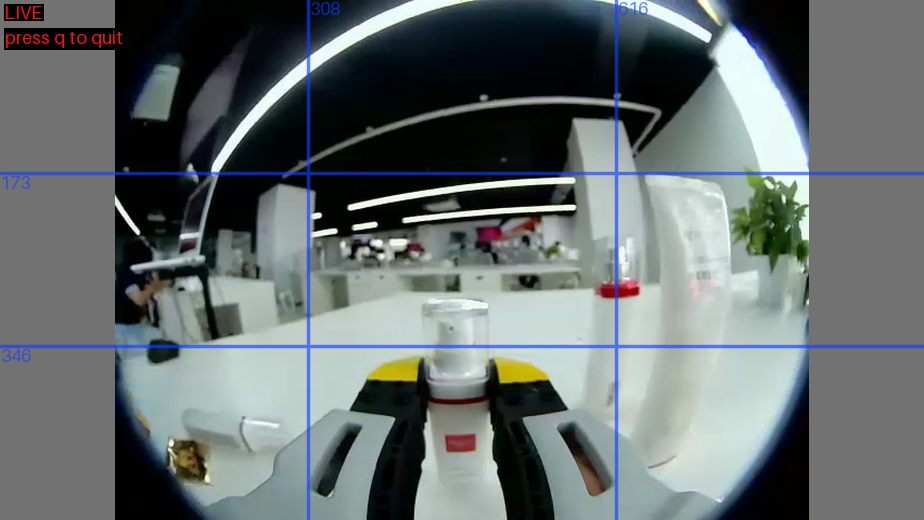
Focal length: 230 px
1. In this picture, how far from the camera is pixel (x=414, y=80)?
189 cm.
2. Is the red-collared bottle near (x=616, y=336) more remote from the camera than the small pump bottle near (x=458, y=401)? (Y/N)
Y.
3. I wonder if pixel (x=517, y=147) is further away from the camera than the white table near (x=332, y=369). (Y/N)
Y.
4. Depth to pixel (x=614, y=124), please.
206 cm.
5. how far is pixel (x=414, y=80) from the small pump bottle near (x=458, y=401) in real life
273 cm.
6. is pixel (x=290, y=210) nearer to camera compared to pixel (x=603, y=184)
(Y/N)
N.
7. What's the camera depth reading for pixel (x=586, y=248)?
250 cm.
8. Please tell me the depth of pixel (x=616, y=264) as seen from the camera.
16 cm.
